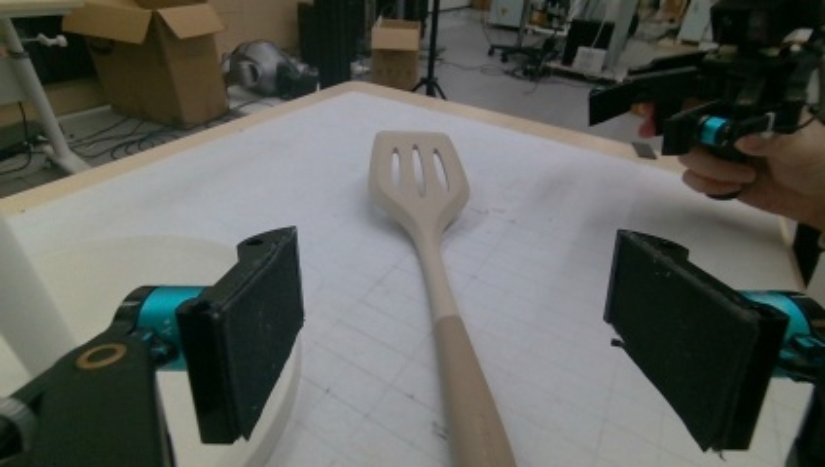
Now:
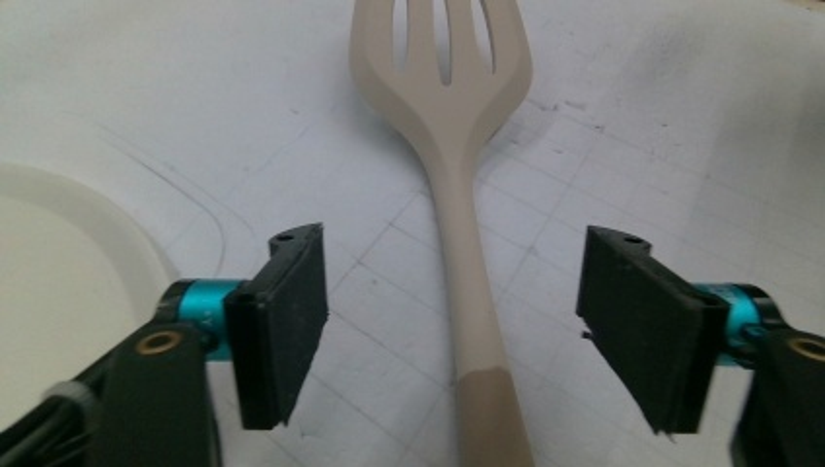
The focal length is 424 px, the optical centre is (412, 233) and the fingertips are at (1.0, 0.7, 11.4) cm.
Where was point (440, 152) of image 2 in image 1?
[420, 228]
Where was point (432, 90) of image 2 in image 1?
[414, 199]
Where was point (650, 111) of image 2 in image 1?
[542, 213]
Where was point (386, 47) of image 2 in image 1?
[388, 179]
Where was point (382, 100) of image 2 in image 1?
[386, 204]
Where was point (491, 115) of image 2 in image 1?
[447, 212]
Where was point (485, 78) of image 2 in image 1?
[443, 194]
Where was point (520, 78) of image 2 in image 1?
[463, 193]
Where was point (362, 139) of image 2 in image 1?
[375, 228]
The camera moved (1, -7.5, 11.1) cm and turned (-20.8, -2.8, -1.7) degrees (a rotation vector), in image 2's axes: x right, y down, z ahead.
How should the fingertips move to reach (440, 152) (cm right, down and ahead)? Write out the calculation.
In image 1: (420, 228)
Lens distortion: small
Without the rotation = (420, 228) rotated by (20.8, 2.8, 1.7) degrees = (445, 67)
Disparity in y = 67 - 152 = -85 px
Pixels from centre = 67 - 233 = -166 px
Depth = (focal length * move down - pixels from centre * move ahead) / disparity = (424 * (-7.5) - (-166) * 11.1) / (-85) = (-3180 - (-1842.6)) / (-85) = -1337.4 / (-85) = 15.7 cm
Right of the camera = (x - centre x) * depth / focal length = (440 - 412) * 15.7 / 424 = 1.0 cm
Down from the camera = (y - centre y) * depth / focal length = (152 - 233) * 15.7 / 424 = -3.0 cm
From the fingertips = (right, down, depth) - fingertips = (1.0, -3.0, 15.7) - (1.0, 0.7, 11.4) = (0.0, -3.7, 4.3) cm
Between the fingers? no
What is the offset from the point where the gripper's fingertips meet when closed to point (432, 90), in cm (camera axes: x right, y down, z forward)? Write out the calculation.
In image 1: (414, 199)
Lens distortion: small
Without the rotation = (414, 199) rotated by (20.8, 2.8, 1.7) degrees = (440, 32)
Disparity in y = 32 - 90 = -58 px
Pixels from centre = 32 - 233 = -201 px
Depth = (focal length * move down - pixels from centre * move ahead) / disparity = (424 * (-7.5) - (-201) * 11.1) / (-58) = (-3180 - (-2231.1)) / (-58) = -948.9 / (-58) = 16.4 cm
Right of the camera = (x - centre x) * depth / focal length = (432 - 412) * 16.4 / 424 = 0.8 cm
Down from the camera = (y - centre y) * depth / focal length = (90 - 233) * 16.4 / 424 = -5.5 cm
From the fingertips = (right, down, depth) - fingertips = (0.8, -5.5, 16.4) - (1.0, 0.7, 11.4) = (-0.2, -6.2, 5.0) cm
Between the fingers? no
